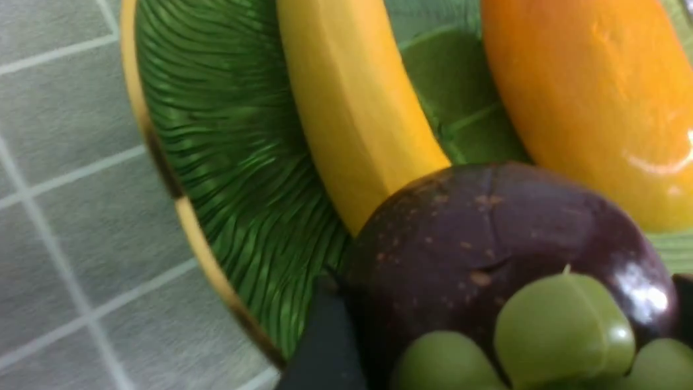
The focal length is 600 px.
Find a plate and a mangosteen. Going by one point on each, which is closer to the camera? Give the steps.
Plate: pixel (217, 122), depth ≈ 19.0 cm
Mangosteen: pixel (494, 242), depth ≈ 9.0 cm
Comparison: 9.0 < 19.0
Closer to the camera: mangosteen
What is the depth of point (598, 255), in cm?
8.7
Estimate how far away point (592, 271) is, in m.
0.09
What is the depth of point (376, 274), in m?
0.10
